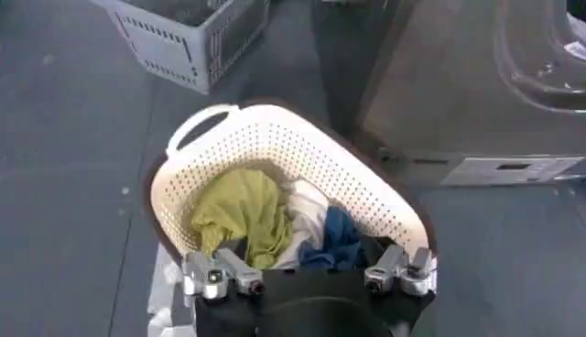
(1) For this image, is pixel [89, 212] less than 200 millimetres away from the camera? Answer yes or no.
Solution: No.
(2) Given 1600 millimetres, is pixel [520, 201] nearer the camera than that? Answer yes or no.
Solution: Yes.
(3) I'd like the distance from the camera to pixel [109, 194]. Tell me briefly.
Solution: The z-distance from the camera to pixel [109, 194] is 559 millimetres.
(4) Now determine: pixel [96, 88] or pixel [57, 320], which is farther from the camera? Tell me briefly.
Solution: Comparing pixel [57, 320] and pixel [96, 88], the more distant object is pixel [96, 88].
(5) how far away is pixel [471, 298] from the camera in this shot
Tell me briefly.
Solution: Relative to the camera, pixel [471, 298] sits at a depth of 537 millimetres.
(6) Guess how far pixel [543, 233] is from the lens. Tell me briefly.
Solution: Pixel [543, 233] is at a depth of 612 millimetres.
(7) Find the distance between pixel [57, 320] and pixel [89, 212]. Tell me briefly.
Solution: The straight-line distance between pixel [57, 320] and pixel [89, 212] is 173 millimetres.
